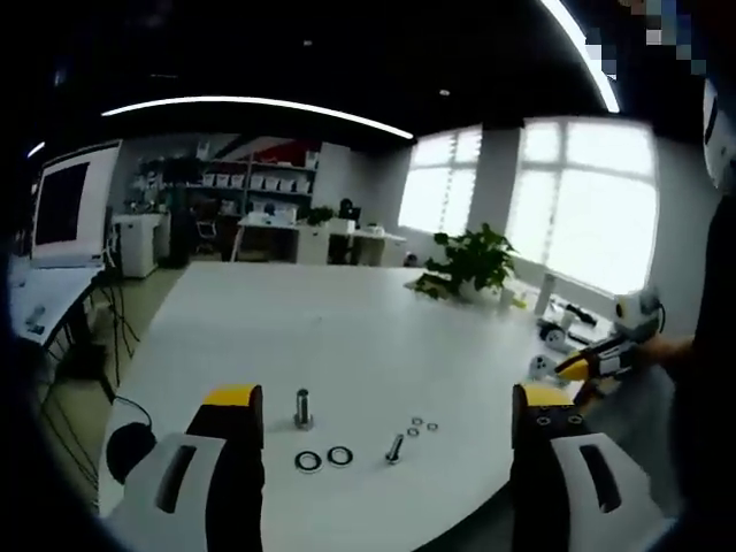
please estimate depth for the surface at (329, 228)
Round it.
Approx. 3.1 m
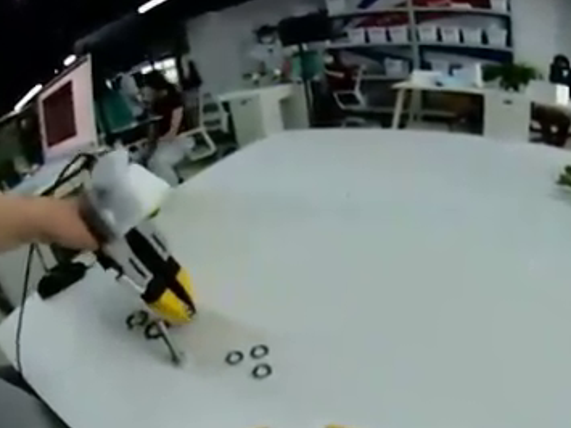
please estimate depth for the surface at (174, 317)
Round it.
Approx. 0.4 m
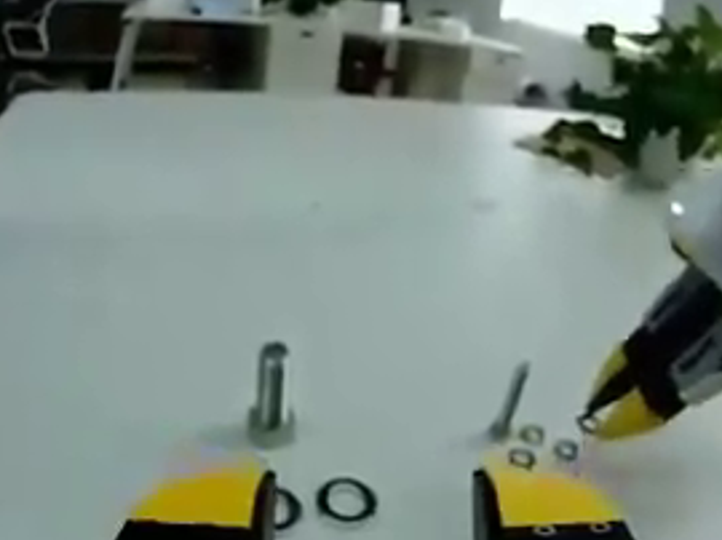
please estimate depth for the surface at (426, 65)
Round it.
Approx. 3.7 m
